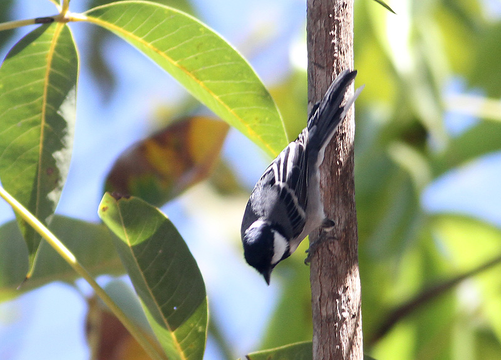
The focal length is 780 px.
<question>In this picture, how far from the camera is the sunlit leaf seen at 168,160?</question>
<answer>16.1 inches.</answer>
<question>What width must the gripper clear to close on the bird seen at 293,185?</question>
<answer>1.9 inches.</answer>
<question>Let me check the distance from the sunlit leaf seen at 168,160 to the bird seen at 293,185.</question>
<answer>3.5 inches.</answer>
